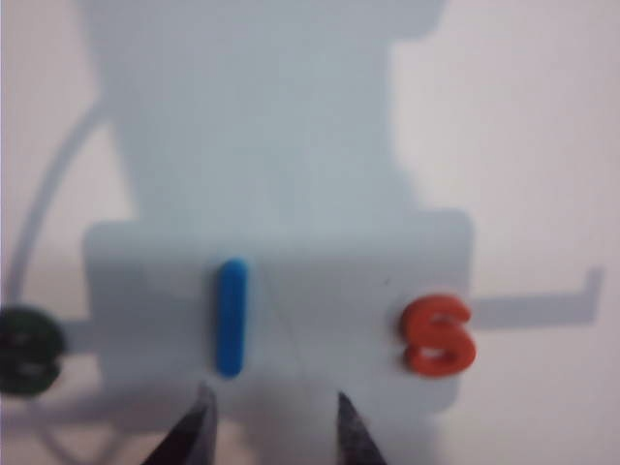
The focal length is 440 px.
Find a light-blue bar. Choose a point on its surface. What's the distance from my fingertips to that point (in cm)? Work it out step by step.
Where the fingertips would meet: pixel (274, 402), depth ≈ 9.6 cm
Light-blue bar: pixel (230, 314), depth ≈ 11.9 cm
Ahead = object depth - fingertip depth = 11.9 - 9.6 = 2.3 cm
Right of the fingertips ≈ -1.4 cm
Down from the fingertips ≈ -1.5 cm
Straight-line distance = √(ahead² + right² + down²) = √(2.3² + (-1.4)² + (-1.5)²) = 3.1 cm
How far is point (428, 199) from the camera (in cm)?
12.0
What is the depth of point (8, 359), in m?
0.115
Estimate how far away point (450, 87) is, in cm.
11.3
